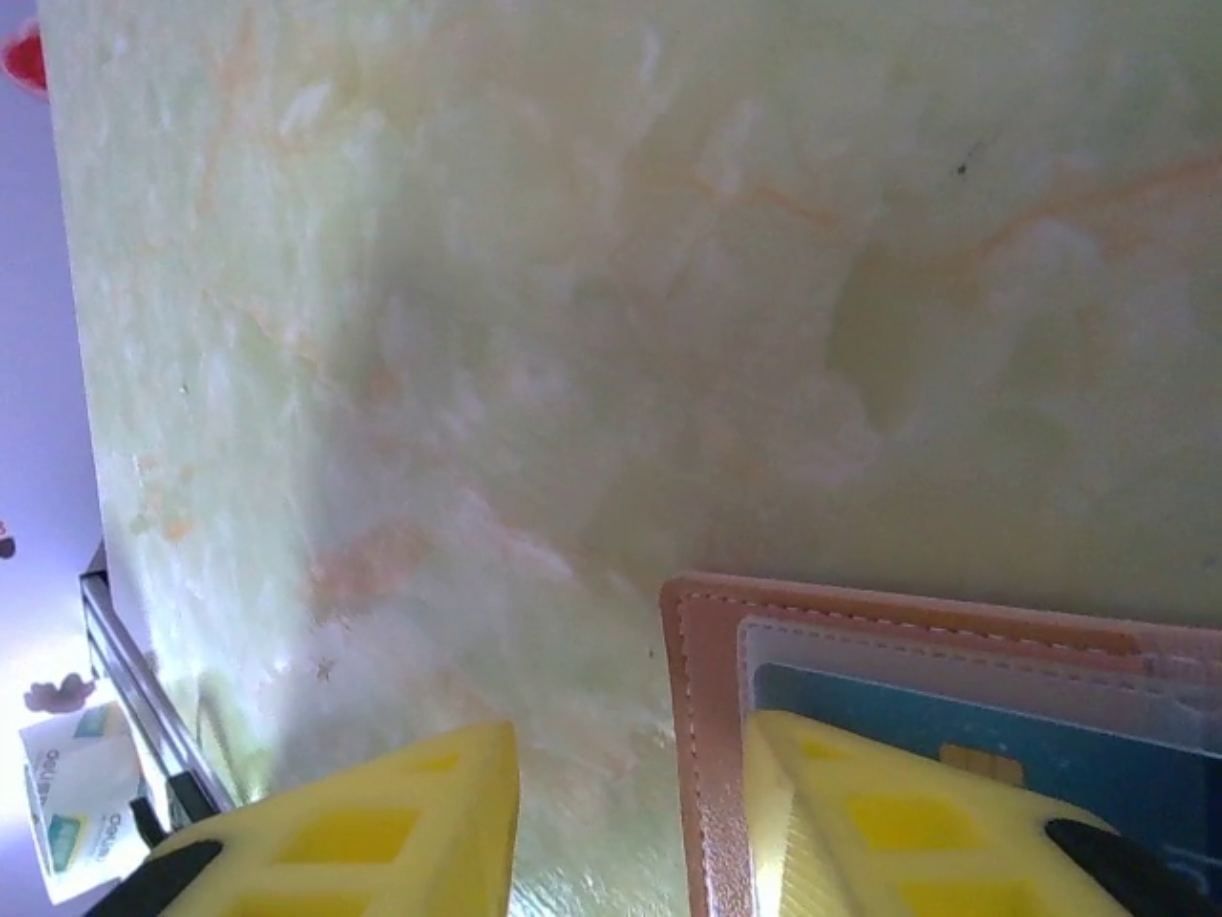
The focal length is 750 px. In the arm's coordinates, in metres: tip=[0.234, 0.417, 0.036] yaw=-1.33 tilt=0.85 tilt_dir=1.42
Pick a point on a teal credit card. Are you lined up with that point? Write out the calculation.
Teal credit card: pixel (1156, 791)
Spot straight below the gripper: (726, 700)
Gap right in the picture ≈ 0.050 m
Gap up in the picture ≈ 0.006 m (measured in the arm's xy plane; from this camera angle, the point appears below the landing spot)
Picture right, in the arm's axes = (cos(yaw), sin(yaw)) = (cos(-1.33), sin(-1.33)) = (0.238, -0.971)
Picture up, in the arm's axes = (-sin(yaw), cos(yaw)) = (0.971, 0.238)
Move = gap right × picture right + gap up × picture up = 0.050 × (0.238, -0.971) + 0.006 × (0.971, 0.238) = (0.018, -0.047) m
Target = tip + move = (0.234, 0.417) + (0.018, -0.047) = (0.252, 0.370) m
Length of the move = √(0.018² + (-0.047)²) = 0.050 m
Lined up (within 0.02 m)? 0.050 ≥ 0.02, so no
